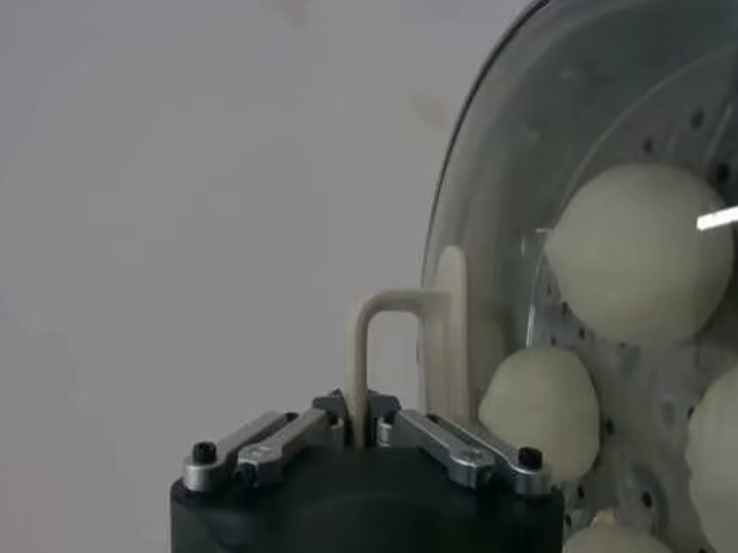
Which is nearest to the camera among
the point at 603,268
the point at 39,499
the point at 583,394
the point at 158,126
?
the point at 603,268

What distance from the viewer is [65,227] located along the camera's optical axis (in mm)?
505

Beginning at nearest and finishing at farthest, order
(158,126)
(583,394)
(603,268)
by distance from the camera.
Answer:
(603,268) < (583,394) < (158,126)

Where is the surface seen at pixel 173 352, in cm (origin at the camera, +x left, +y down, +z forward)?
(20.0, 7.7, 49.2)

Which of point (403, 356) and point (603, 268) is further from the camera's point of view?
point (403, 356)

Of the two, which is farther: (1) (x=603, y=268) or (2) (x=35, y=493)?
(2) (x=35, y=493)

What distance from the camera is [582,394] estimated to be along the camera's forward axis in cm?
27.2

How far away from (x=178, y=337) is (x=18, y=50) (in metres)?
0.383

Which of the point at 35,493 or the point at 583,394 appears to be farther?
the point at 35,493

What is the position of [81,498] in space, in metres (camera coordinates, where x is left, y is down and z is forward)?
(0.275, 0.212, 0.451)

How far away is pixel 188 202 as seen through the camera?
0.529 meters

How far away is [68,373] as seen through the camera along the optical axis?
474 mm

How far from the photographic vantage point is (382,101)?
0.588 meters

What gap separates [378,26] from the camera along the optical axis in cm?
60.8

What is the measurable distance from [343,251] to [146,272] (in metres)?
0.211

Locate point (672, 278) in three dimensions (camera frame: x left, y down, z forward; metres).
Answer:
(-0.110, 0.001, 0.187)

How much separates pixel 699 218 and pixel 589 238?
0.052 m

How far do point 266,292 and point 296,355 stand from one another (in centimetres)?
7.4

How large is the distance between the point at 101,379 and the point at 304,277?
230 mm

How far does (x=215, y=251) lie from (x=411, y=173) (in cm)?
23.8

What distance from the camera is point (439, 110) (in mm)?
595

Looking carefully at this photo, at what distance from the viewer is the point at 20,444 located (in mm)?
453

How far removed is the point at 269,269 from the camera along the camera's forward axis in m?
0.527
